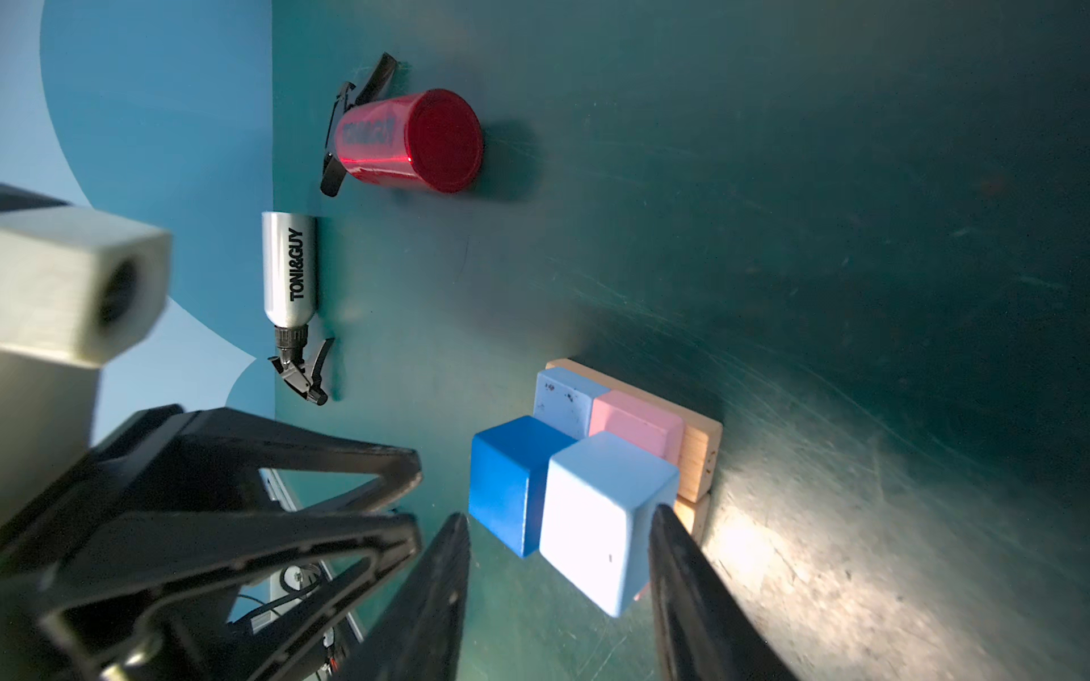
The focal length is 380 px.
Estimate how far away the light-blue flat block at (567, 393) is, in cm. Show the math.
True span: about 2.2 cm
Opposite edges: (552, 427), (577, 374)
Apparent span = sqrt((577 - 552)^2 + (427 - 374)^2) = 59 px
Distance = focal length * true span / apparent span = 380 * 2.2 / 59 = 14.2 cm
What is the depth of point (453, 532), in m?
0.082
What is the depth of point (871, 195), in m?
0.106
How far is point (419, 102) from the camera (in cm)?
18.5
